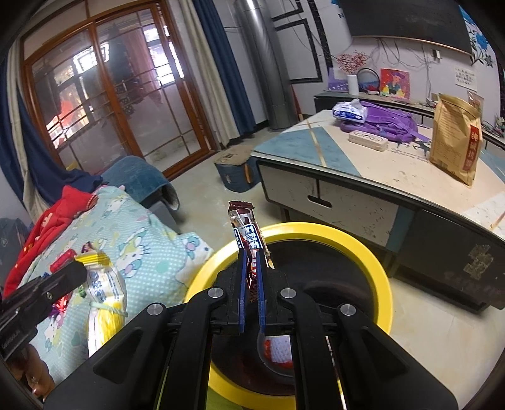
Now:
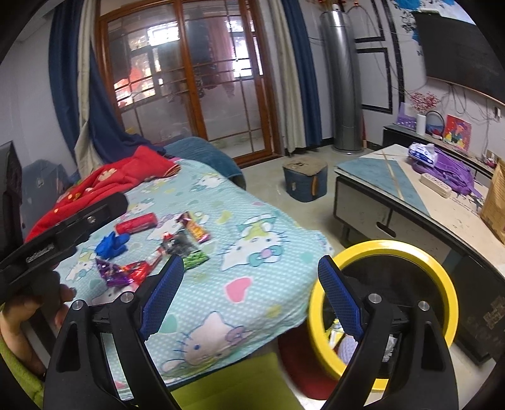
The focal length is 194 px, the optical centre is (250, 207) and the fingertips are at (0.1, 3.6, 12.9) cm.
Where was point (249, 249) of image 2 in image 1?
[120, 267]
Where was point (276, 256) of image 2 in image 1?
[134, 271]
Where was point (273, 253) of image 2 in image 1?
[133, 268]
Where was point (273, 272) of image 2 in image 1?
[130, 286]
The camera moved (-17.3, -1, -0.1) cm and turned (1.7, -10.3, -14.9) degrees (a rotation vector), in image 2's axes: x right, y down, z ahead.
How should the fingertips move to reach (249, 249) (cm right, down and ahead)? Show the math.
Match in image 1: (120, 267)
Lens distortion: too large to triangulate
Estimated depth ≈ 27.6 cm
Right of the camera = (x - centre x) · depth / focal length = (249 - 250) · 27.6 / 194 = -0.1 cm
Down from the camera = (y - centre y) · depth / focal length = (249 - 207) · 27.6 / 194 = 6.0 cm
Offset = (right, down, depth) - fingertips = (-0.1, 6.0, 27.6) - (0.1, 3.6, 12.9) = (-0.2, 2.4, 14.7) cm
Between the fingers? no
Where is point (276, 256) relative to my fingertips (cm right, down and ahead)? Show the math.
Match in image 1: (134, 271)
Lens distortion: too large to triangulate
Estimated depth ≈ 25.2 cm
Right of the camera ≈ 3.5 cm
Down from the camera ≈ 6.7 cm
Offset = (right, down, depth) - fingertips = (3.5, 6.7, 25.2) - (0.1, 3.6, 12.9) = (3.4, 3.1, 12.3) cm
Between the fingers? no
